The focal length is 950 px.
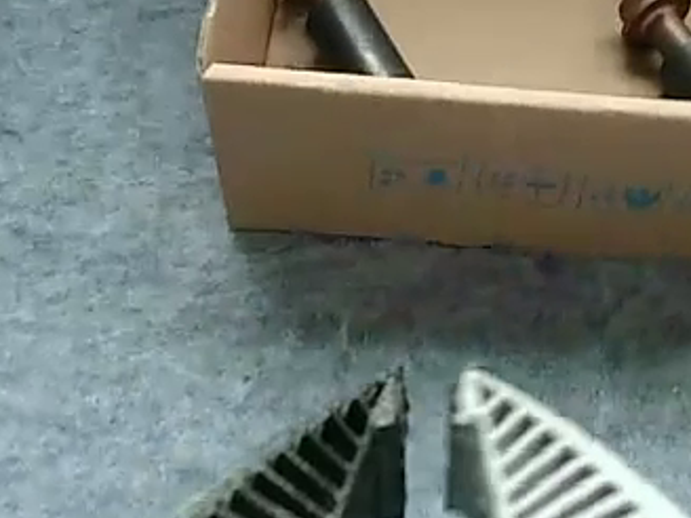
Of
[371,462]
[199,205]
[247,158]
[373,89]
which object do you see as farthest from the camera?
[199,205]

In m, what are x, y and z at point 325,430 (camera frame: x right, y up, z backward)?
(-0.002, -0.021, -0.118)

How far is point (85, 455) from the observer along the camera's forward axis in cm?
19.5

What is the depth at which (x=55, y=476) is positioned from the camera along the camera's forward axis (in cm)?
19.3

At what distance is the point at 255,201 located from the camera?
213mm

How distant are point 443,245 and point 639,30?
8.2 cm

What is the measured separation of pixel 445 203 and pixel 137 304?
0.070 meters

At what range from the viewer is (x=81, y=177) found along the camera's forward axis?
233 mm

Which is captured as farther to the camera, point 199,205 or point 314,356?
point 199,205

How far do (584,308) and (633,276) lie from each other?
15mm

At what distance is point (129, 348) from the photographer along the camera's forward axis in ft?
0.681

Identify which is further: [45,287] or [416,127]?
[45,287]

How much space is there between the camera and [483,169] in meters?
0.195

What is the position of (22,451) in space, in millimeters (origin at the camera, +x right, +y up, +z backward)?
(-62, -38, -196)

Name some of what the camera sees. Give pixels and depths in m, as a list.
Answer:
- cardboard box (586,175): 0.193 m

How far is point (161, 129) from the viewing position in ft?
0.790

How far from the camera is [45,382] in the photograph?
204 mm

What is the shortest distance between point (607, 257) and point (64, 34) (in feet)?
0.498
